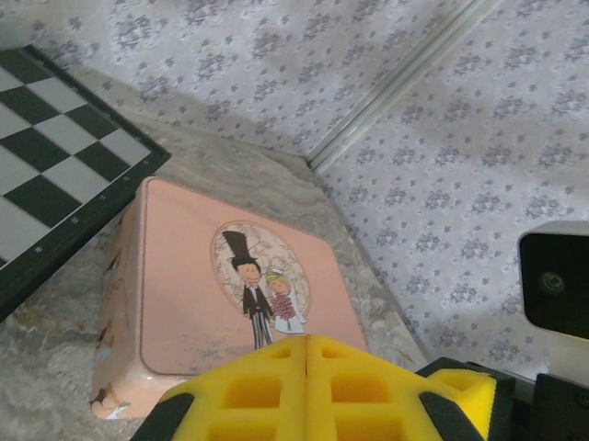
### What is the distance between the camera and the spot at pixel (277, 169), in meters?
I'd estimate 0.689 m.

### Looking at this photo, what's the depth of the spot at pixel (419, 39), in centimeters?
Its depth is about 70.0 cm.

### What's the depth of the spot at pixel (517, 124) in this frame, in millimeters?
Close to 630 mm.

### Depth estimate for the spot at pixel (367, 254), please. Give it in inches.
The depth is 31.4 in.

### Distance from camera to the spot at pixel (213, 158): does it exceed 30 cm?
yes

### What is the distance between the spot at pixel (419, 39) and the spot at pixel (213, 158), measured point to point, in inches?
Looks like 18.4 in.

